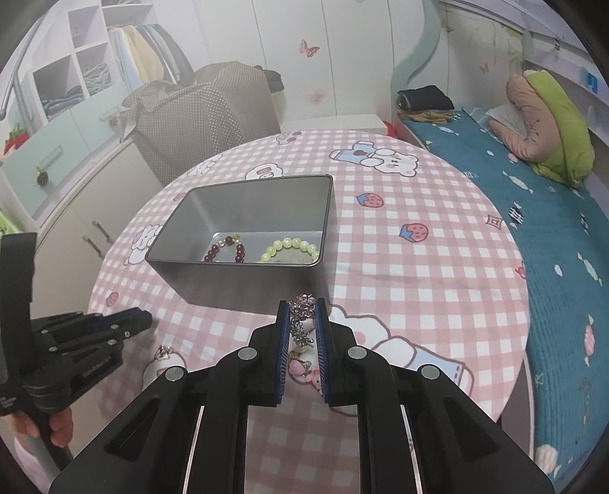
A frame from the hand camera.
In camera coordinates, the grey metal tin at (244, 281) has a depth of 15.2 cm.
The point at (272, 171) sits 34.2 cm from the camera.
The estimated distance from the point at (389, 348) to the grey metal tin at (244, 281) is 11.4 cm.
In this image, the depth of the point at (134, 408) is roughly 4.3 cm.
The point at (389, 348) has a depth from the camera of 15.3 cm.
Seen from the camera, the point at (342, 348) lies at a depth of 7.9 cm.
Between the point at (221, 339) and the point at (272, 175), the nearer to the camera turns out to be the point at (221, 339).
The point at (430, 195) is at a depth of 24.9 cm.
